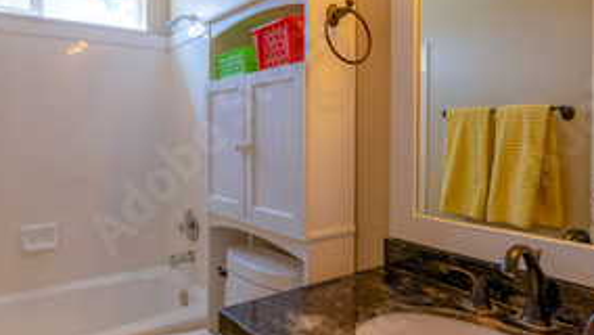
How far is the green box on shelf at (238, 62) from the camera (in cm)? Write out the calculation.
Edges: (215, 66), (256, 56)
True size ≈ 16.8 cm
Size in the image = √((256 - 215)² + (66 - 56)²) = 42 px
Focal length ≈ 390 px
Depth = focal length × true size / size in the image = 390 × 16.8 / 42 = 156.0 cm
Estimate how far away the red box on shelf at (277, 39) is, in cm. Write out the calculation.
Edges: (280, 17), (280, 66)
True size ≈ 16.3 cm
Size in the image = 66 - 17 = 49 px
Depth = focal length × true size / size in the image = 390 × 16.3 / 49 = 129.7 cm
